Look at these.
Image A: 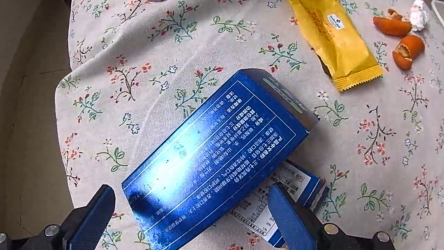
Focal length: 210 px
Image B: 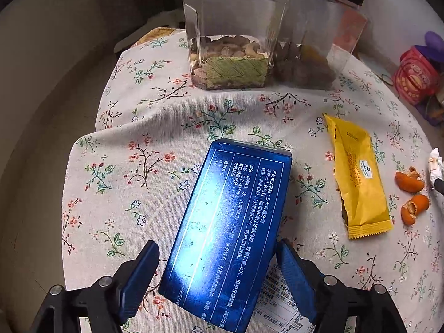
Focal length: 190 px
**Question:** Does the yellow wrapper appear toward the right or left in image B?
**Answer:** Right.

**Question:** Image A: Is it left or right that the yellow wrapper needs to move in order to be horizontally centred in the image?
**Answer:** Left.

